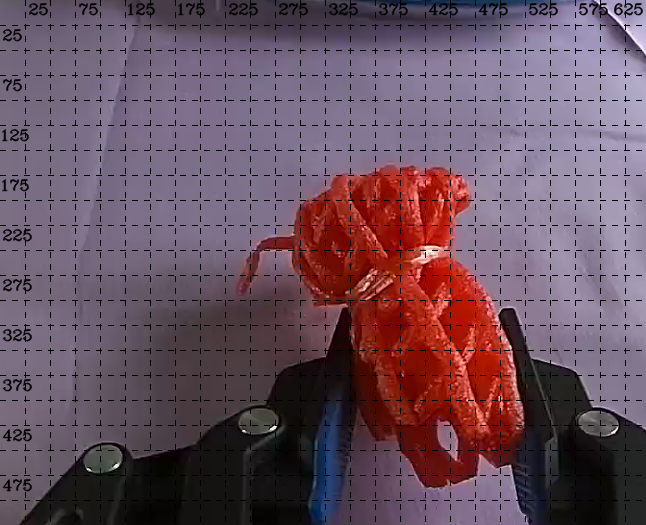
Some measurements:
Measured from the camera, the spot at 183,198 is 0.164 m away.
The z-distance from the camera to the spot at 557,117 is 0.182 m.
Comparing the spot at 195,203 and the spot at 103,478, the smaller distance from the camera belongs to the spot at 103,478.
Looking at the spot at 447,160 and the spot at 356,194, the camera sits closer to the spot at 356,194.
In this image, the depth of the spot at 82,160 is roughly 0.174 m.
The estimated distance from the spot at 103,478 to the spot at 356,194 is 0.074 m.
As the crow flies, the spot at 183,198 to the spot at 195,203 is 0.005 m.
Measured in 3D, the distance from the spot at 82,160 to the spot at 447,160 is 0.130 m.
